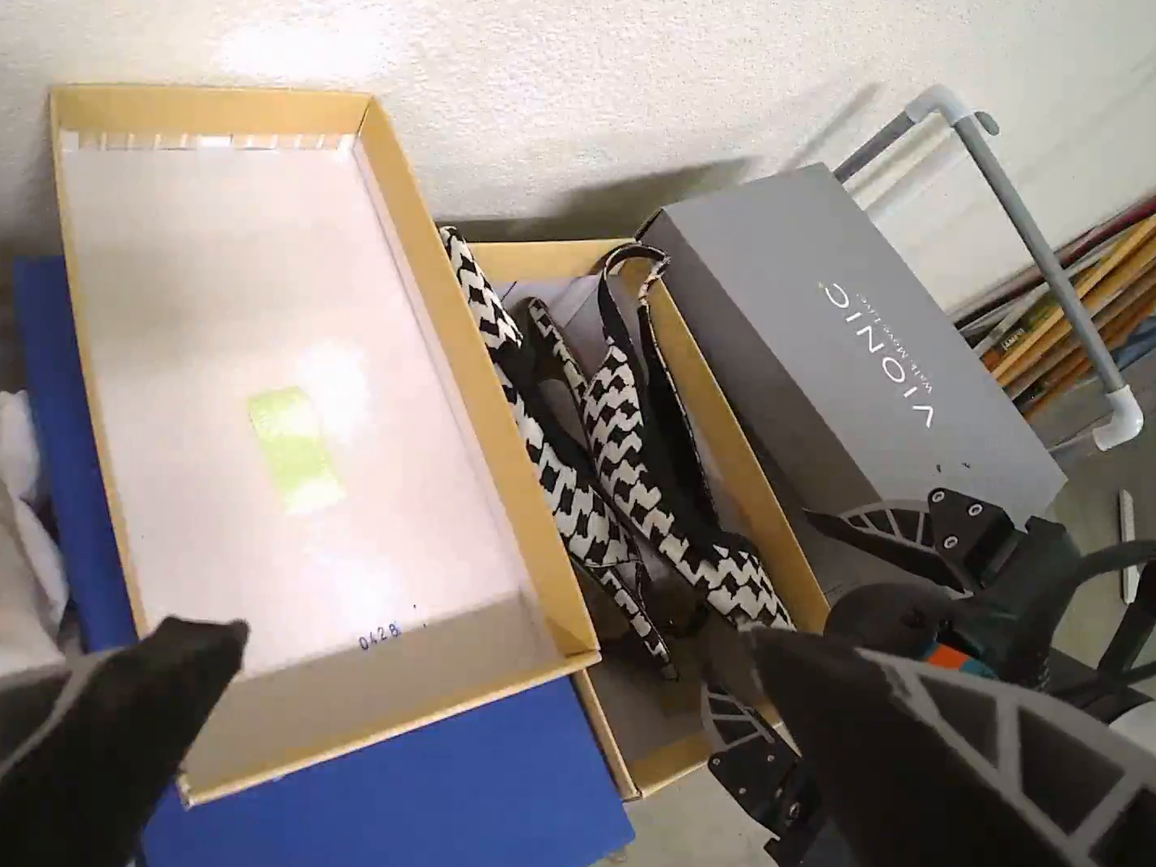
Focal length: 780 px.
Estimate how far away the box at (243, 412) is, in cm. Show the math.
True size ≈ 15.6 cm
Edges: (98, 453), (482, 346)
Size in the image = √((482 − 98)² + (453 − 346)²) = 399 px
Depth = focal length × true size / size in the image = 780 × 15.6 / 399 = 30.5 cm
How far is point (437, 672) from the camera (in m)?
0.28
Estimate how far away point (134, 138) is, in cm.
33.7
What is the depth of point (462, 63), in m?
0.39
